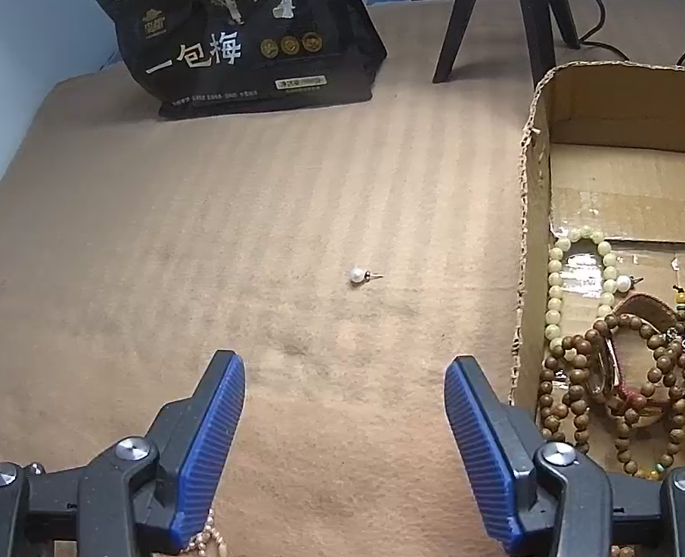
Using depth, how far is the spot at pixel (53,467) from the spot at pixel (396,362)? About 25.5 cm
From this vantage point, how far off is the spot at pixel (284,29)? About 33.3 cm
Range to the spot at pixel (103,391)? About 29.0 cm
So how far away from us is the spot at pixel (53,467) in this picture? About 26.9 cm
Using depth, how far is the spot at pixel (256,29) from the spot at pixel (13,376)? About 36.5 cm
